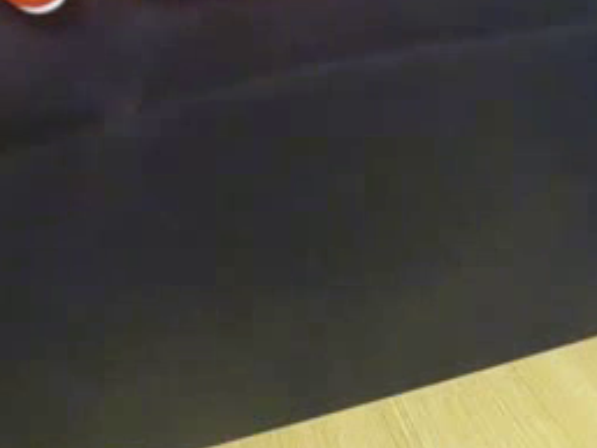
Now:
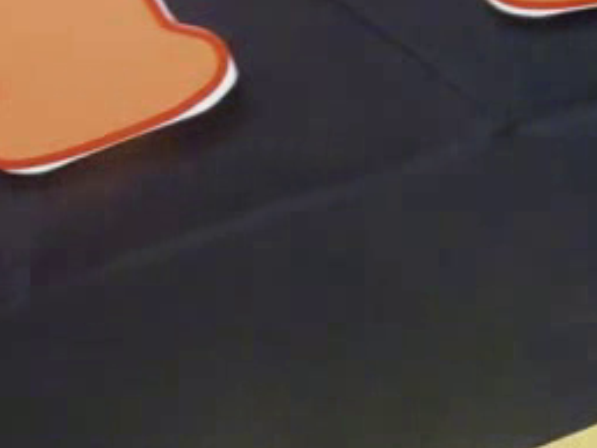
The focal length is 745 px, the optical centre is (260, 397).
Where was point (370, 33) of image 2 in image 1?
out of view
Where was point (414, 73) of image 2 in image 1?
out of view
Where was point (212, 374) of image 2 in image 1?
[315, 222]
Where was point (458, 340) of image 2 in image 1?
[554, 214]
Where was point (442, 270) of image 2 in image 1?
[553, 140]
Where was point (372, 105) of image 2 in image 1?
out of view
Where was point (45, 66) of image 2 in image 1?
out of view
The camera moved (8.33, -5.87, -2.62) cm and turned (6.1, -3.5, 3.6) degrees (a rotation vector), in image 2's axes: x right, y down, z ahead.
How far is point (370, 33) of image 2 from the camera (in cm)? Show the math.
Match in image 1: out of view, so can't triangulate
Depth by eye ≈ 34.3 cm
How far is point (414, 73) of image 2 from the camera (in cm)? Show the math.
Match in image 1: out of view, so can't triangulate
Depth by eye ≈ 35.9 cm
